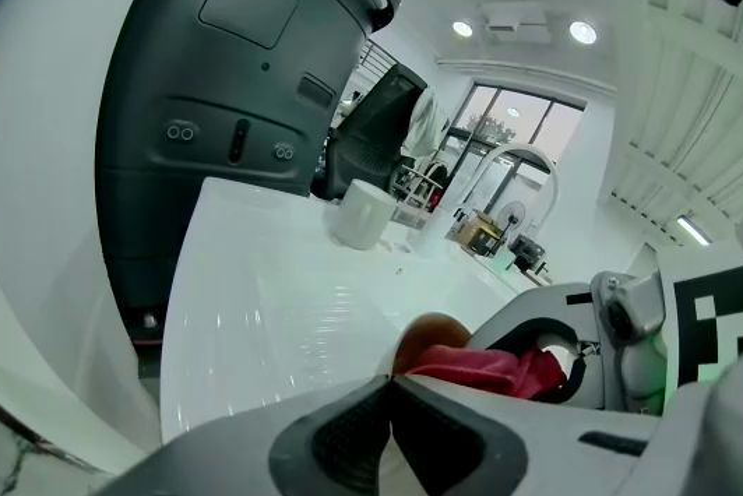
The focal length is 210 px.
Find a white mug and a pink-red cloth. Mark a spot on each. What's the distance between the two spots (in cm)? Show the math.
White mug: pixel (365, 208), depth: about 30.8 cm
Pink-red cloth: pixel (492, 370), depth: about 11.4 cm
Gap across the image: about 18.2 cm
Depth gap = 30.8 - 11.4 = 19.4 cm
Straight-line distance = sqrt(gap across the image^2 + depth gap^2) = sqrt(18.2^2 + 19.4^2) = 26.6 cm
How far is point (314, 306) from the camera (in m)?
0.200
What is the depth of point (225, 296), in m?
0.139
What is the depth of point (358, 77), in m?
4.033
